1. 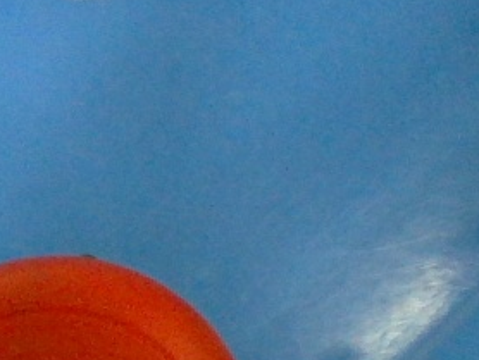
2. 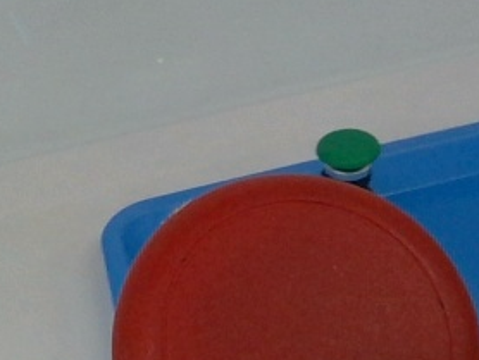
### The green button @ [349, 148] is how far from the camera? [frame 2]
The depth is 422 millimetres.

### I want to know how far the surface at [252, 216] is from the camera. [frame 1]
Maybe 138 millimetres.

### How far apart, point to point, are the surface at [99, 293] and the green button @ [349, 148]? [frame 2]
About 183 millimetres.

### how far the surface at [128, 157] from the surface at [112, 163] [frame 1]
Somewhere around 3 millimetres.

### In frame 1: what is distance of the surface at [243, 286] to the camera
134 millimetres from the camera.

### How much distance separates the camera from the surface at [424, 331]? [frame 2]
66 millimetres, roughly.

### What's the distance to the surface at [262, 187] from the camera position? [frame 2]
73 millimetres from the camera.

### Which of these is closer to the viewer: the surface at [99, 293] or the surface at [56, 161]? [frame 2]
The surface at [99, 293] sits closer.

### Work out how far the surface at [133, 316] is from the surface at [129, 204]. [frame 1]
Just about 76 millimetres.

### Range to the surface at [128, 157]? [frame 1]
Looks like 136 millimetres.

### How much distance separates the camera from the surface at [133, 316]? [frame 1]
59 millimetres.

